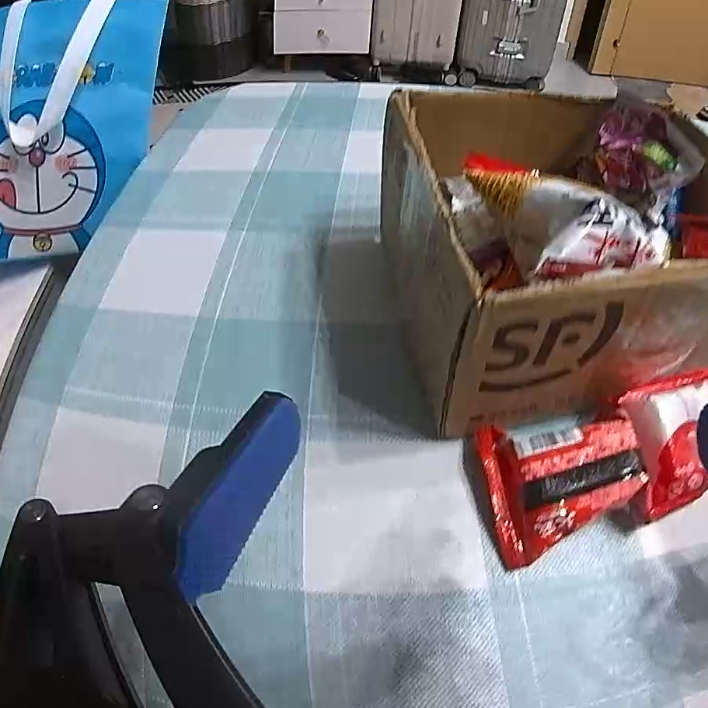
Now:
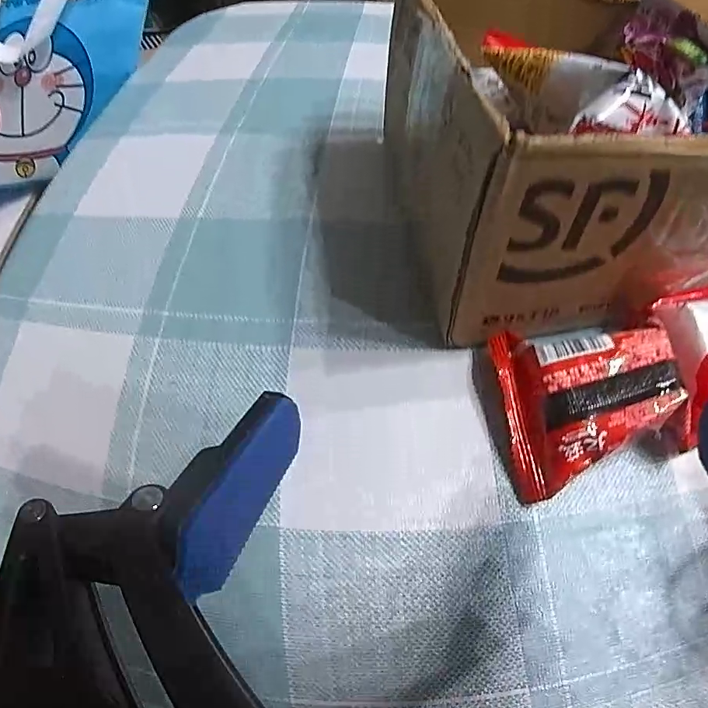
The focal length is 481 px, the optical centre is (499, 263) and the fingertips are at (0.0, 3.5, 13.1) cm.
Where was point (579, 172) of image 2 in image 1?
[541, 312]
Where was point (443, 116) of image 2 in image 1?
[428, 251]
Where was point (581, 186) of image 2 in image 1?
[544, 323]
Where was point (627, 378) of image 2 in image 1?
[593, 466]
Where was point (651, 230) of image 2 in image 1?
[616, 338]
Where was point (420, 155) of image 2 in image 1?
[411, 272]
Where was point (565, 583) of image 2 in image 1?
[542, 633]
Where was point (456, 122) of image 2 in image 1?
[438, 265]
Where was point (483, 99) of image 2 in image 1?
[460, 252]
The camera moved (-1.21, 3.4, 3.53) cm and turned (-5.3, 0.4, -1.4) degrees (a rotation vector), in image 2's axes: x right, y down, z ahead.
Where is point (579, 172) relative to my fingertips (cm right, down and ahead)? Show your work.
Match in image 1: (541, 312)
Lens distortion: small
With the camera's turn undone = (541, 312) rotated by (5.3, -0.4, 1.4) degrees = (537, 268)
Parallax in y = 268 - 172 = 96 px
Pixels from centre = 268 - 263 = 5 px
Depth = (focal length * move down - pixels from centre * move ahead) / parallax = (481 * 3.4 - 5 * 3.53) / 96 = (1635.4 - 17.65) / 96 = 1617.75 / 96 = 16.9 cm
Right of the camera = (x - centre x) * depth / focal length = (579 - 499) * 16.9 / 481 = 2.8 cm
Down from the camera = (y - centre y) * depth / focal length = (172 - 263) * 16.9 / 481 = -3.2 cm
From the fingertips = (right, down, depth) - fingertips = (2.8, -3.2, 16.9) - (0.0, 3.5, 13.1) = (2.8, -6.7, 3.8) cm
Between the fingers? no
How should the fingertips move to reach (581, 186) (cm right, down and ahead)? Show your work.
Match in image 1: (544, 323)
Lens distortion: small
With the camera's turn undone = (544, 323) rotated by (5.3, -0.4, 1.4) degrees = (539, 279)
Parallax in y = 279 - 186 = 93 px
Pixels from centre = 279 - 263 = 16 px
Depth = (focal length * move down - pixels from centre * move ahead) / parallax = (481 * 3.4 - 16 * 3.53) / 93 = (1635.4 - 56.48) / 93 = 1578.92 / 93 = 17.0 cm
Right of the camera = (x - centre x) * depth / focal length = (581 - 499) * 17.0 / 481 = 2.9 cm
Down from the camera = (y - centre y) * depth / focal length = (186 - 263) * 17.0 / 481 = -2.7 cm
From the fingertips = (right, down, depth) - fingertips = (2.9, -2.7, 17.0) - (0.0, 3.5, 13.1) = (2.9, -6.2, 3.9) cm
Between the fingers? no
